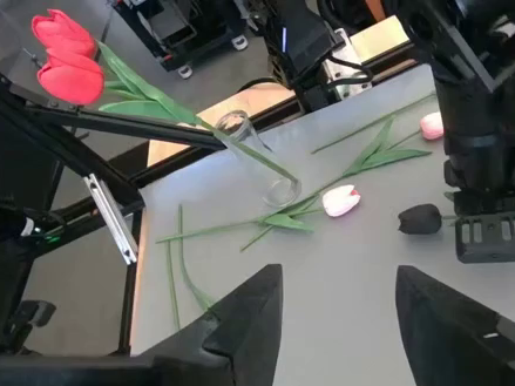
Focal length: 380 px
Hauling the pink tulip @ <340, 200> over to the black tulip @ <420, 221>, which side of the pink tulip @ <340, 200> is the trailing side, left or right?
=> left
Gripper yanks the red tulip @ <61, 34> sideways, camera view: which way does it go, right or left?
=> right
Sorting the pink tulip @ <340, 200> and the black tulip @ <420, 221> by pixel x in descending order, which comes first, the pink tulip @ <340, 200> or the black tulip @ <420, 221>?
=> the black tulip
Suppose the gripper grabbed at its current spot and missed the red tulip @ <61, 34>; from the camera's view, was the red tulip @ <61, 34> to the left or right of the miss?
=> left
